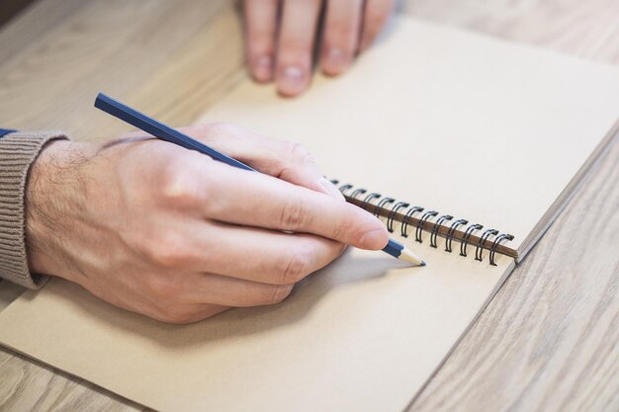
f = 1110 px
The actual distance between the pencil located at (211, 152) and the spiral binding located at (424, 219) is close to 10.6 cm.
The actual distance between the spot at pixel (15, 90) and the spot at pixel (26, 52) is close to 3.9 cm.
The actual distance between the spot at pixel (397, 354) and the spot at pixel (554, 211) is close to 11.1 cm.
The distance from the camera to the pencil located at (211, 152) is 50.7 cm.
